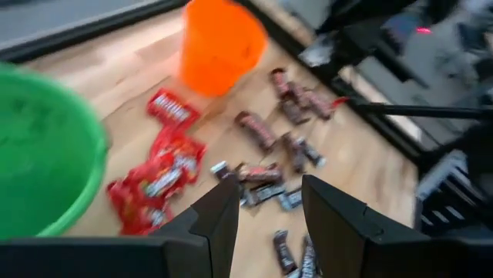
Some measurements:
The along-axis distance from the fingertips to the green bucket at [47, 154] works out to 16 cm.
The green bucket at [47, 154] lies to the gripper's left.
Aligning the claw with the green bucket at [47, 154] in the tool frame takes 24 cm to the left and 6 cm down.
